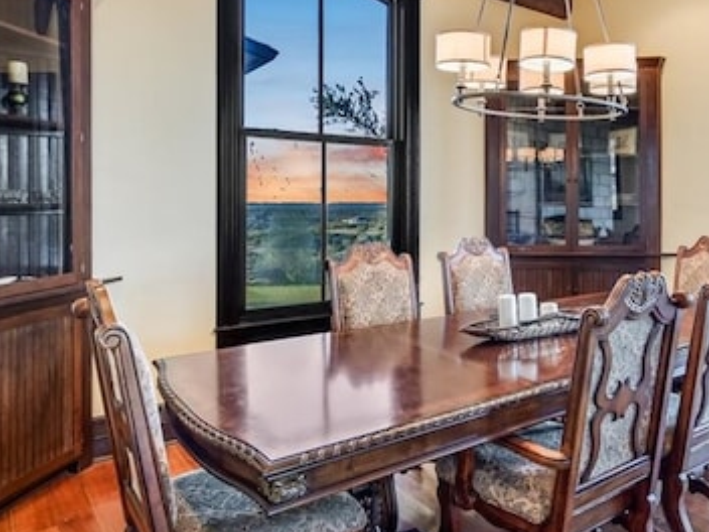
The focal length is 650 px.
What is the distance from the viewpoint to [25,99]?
3.10 metres

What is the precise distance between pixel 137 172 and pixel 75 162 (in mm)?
369

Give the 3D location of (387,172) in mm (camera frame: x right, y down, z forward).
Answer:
(245, -657, 4469)

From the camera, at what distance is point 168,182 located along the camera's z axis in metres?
3.67

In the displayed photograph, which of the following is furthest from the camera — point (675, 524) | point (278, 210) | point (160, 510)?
point (278, 210)

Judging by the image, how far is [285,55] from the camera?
4.05 metres

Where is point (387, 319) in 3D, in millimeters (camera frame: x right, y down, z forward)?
(175, 248, 3161)

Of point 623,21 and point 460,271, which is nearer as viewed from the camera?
point 460,271

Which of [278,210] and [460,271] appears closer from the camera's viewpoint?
[460,271]

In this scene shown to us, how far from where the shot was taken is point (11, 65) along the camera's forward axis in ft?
9.98

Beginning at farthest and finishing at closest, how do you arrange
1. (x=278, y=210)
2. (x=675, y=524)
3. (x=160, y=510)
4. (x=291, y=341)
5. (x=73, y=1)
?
(x=278, y=210), (x=73, y=1), (x=291, y=341), (x=675, y=524), (x=160, y=510)

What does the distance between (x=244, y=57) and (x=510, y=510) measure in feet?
9.75

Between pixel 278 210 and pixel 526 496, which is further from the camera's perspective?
pixel 278 210

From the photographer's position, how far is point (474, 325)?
8.85ft

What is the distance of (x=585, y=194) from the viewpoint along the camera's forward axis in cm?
461

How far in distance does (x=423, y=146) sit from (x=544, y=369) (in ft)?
8.83

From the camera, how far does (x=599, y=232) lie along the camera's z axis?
182 inches

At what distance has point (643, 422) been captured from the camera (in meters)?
1.88

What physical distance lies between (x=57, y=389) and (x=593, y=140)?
370 centimetres

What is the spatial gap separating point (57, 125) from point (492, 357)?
2276mm

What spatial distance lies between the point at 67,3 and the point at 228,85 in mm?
885

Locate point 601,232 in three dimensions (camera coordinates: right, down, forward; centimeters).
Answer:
(185, -25, 461)

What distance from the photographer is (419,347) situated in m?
2.50
